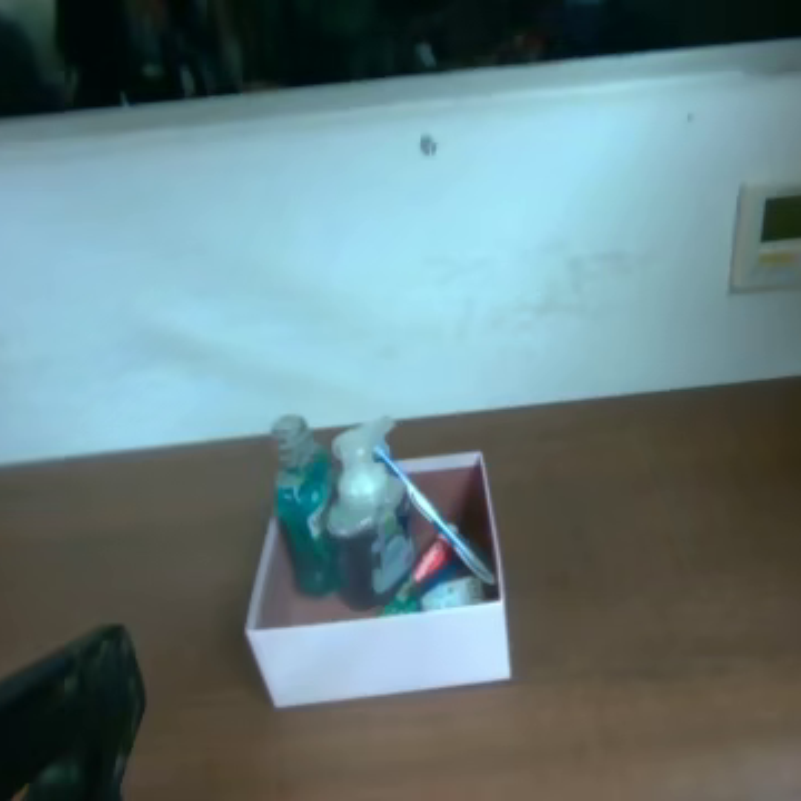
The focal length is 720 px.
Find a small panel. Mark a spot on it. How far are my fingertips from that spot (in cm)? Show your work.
Where the fingertips would meet: pixel (483, 664), depth: about 9.5 cm
Small panel: pixel (797, 219), depth: about 82.1 cm
Ahead = object depth - fingertip depth = 82.1 - 9.5 = 72.6 cm
Right of the fingertips: about 35.7 cm
Down from the fingertips: about -24.1 cm
Distance = sqrt(ahead^2 + right^2 + down^2) = sqrt(72.6^2 + 35.7^2 + (-24.1)^2) = 84.4 cm
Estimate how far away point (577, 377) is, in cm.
91.4
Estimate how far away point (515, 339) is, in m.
0.878
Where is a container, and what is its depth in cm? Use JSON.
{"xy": [381, 653], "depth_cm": 54.7}
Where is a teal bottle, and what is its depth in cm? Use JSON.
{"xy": [299, 528], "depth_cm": 62.5}
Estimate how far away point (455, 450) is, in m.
0.859
